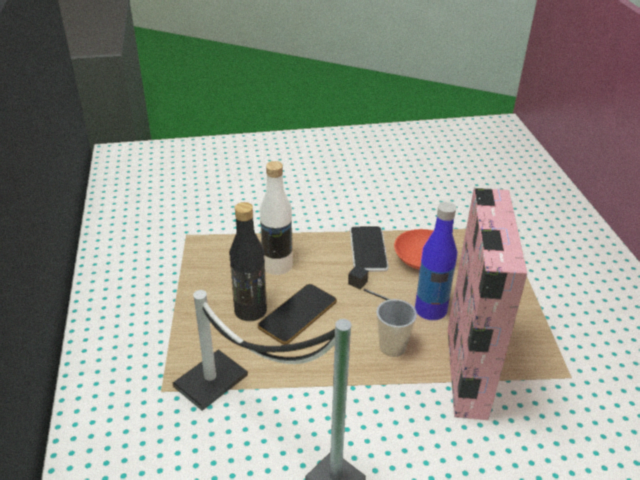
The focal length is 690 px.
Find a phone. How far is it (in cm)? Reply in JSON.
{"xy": [296, 314], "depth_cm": 123.6}
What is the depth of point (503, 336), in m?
0.95
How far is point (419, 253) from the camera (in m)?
1.39
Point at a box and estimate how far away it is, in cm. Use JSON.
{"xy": [484, 302], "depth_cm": 91.9}
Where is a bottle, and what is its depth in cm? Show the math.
Pixel: (276, 222)
Edges: (260, 218), (291, 217)
Span in pixels = √((291 - 260)² + (218 - 217)²) = 31 px
Real span ≈ 5.7 cm
Depth = focal length × real span / span in pixels = 690 × 5.7 / 31 = 126.9 cm
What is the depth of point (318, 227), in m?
1.46
